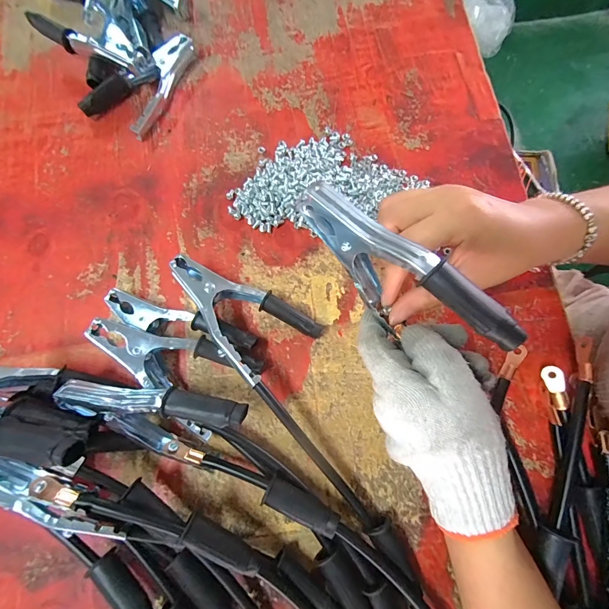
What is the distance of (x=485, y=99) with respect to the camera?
1.274ft

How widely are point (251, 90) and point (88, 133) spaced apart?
199 millimetres

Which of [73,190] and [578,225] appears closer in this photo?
[578,225]

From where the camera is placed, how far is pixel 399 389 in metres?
0.205

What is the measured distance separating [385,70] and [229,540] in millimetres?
510

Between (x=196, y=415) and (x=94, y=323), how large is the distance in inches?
4.81

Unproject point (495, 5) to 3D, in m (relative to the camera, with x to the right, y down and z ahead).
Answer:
(0.758, -1.188, 1.317)

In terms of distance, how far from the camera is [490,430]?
0.193 meters

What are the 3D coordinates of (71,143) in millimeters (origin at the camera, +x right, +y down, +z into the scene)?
(-271, -186, 384)

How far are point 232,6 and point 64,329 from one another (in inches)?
18.02

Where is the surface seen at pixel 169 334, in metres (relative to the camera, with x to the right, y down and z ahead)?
(-0.131, 0.029, 0.321)

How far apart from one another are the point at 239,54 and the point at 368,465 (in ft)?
1.602

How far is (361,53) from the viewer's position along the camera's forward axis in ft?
1.354

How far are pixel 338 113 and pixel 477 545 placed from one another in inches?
16.34

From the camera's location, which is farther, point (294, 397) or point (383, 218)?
point (294, 397)

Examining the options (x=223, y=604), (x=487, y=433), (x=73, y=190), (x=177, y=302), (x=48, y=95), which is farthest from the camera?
(x=48, y=95)

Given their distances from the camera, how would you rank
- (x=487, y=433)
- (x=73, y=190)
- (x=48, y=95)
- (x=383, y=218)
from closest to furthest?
(x=487, y=433) < (x=383, y=218) < (x=73, y=190) < (x=48, y=95)

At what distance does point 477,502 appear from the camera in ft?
0.623

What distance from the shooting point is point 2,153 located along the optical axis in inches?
15.19

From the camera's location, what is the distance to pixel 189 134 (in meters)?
0.384

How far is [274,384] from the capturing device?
306 mm

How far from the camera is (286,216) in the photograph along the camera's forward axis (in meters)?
0.343

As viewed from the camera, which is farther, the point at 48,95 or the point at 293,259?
the point at 48,95
